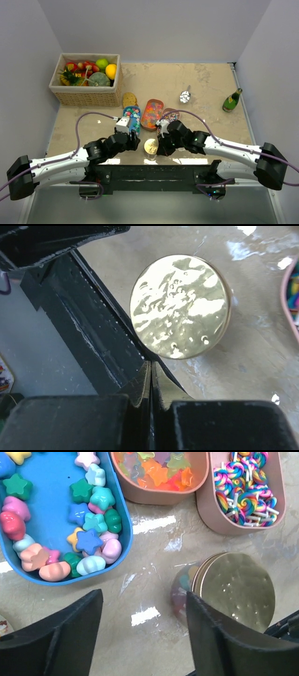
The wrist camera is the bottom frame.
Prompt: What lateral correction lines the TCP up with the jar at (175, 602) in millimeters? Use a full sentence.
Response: The side-to-side move that centers the gripper on the jar at (175, 602) is 29 mm right.

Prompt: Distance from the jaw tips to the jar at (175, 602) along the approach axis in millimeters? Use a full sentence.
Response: Counting only the direction the gripper points, the jar at (175, 602) is ahead of the jaw tips by 37 mm.

